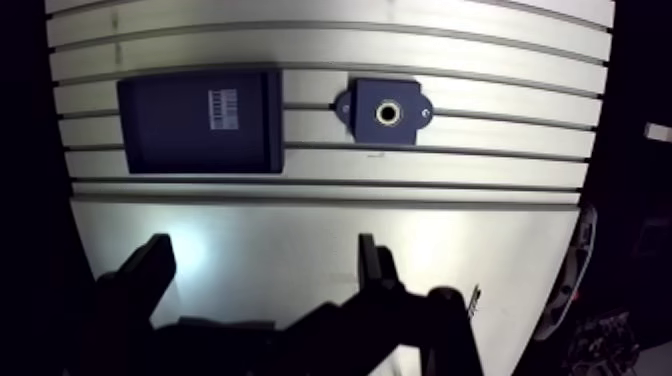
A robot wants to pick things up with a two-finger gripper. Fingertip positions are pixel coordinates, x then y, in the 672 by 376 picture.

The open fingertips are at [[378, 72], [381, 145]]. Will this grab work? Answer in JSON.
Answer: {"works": true}

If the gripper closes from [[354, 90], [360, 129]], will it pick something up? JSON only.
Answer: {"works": false, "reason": "too_narrow"}

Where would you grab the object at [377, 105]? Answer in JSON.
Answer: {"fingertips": [[382, 146], [386, 73]]}

